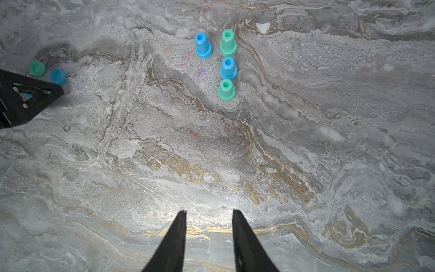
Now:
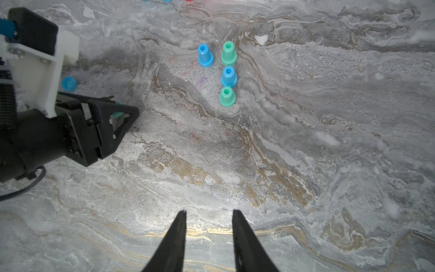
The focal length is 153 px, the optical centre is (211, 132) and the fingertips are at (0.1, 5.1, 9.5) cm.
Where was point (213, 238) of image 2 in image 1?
[212, 236]
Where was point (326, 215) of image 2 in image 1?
[328, 213]
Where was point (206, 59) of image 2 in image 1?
[204, 49]
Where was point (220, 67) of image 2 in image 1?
[219, 58]
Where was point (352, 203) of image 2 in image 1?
[355, 201]
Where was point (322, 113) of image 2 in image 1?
[326, 107]
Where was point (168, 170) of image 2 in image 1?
[165, 168]
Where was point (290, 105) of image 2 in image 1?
[293, 99]
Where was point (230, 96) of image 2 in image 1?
[229, 90]
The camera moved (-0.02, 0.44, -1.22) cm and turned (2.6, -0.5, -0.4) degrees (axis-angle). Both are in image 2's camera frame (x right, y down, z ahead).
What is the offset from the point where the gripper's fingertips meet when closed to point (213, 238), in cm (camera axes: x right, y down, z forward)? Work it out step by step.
Match in image 1: (212, 236)
Lens distortion: small
With the camera's turn undone = (212, 236) rotated by (-2.6, 0.5, 0.4) degrees = (213, 246)
Disparity in y = 246 − 238 = 8 px, too small to triangulate
Estimated depth ≈ 23.1 cm
Right of the camera ≈ 0.4 cm
Down from the camera ≈ 14.9 cm
From the fingertips = (right, down, depth) − fingertips = (0.4, 14.9, 23.1) − (0.1, 5.1, 9.5) = (0.3, 9.8, 13.6) cm
Is that point where the fingertips would close? no
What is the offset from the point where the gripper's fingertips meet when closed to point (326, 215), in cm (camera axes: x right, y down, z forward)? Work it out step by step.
Match in image 1: (328, 213)
Lens distortion: small
With the camera's turn undone = (328, 213) rotated by (-2.6, 0.5, 0.4) degrees = (333, 224)
Disparity in y = 224 − 215 = 9 px, too small to triangulate
Estimated depth ≈ 21.3 cm
Right of the camera ≈ 16.2 cm
Down from the camera ≈ 10.8 cm
From the fingertips = (right, down, depth) − fingertips = (16.2, 10.8, 21.3) − (0.1, 5.1, 9.5) = (16.1, 5.7, 11.8) cm
Is that point where the fingertips would close? no
